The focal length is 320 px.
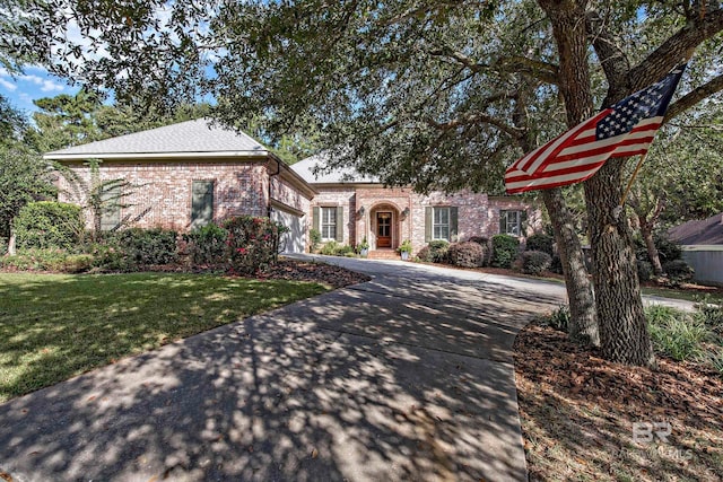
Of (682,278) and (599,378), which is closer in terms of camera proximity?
(599,378)

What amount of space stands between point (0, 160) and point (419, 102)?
1425 cm

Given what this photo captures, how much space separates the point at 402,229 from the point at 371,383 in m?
14.8

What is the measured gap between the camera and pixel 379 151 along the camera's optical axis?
7207mm

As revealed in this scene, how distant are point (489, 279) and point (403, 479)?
9.62 meters

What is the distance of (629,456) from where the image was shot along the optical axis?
201cm

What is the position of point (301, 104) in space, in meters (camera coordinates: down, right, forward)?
(-1.96, -0.87, 4.55)

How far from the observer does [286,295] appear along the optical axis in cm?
598

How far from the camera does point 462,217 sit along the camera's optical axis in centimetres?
1683

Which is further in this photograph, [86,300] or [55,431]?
[86,300]

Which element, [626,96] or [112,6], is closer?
[112,6]

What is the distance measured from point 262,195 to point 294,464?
10751mm

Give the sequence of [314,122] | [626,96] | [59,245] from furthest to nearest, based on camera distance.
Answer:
[59,245], [314,122], [626,96]

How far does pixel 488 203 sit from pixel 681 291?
818 cm

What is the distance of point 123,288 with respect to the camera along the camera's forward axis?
6.20 meters

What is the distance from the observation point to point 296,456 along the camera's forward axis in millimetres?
1912

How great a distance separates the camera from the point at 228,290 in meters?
6.18

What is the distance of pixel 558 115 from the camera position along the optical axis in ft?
20.8

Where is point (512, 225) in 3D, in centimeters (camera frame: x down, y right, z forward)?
(-82, 786, 1650)

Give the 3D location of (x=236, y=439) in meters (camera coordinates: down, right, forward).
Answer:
(1.27, -0.80, 2.03)

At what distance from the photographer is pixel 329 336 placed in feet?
12.8

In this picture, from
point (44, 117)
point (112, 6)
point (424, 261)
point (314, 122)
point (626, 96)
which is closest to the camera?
point (112, 6)

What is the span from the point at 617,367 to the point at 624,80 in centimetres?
308
